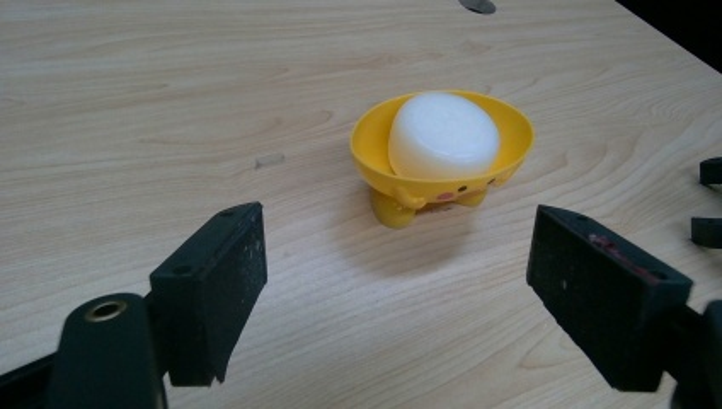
Does the width of the white ball at (445, 132) exceed 0.08m? Write 1 for yes and 0 for no.

0

How far into the scene is the white ball at (445, 132), counting from the camera?

Around 0.214m

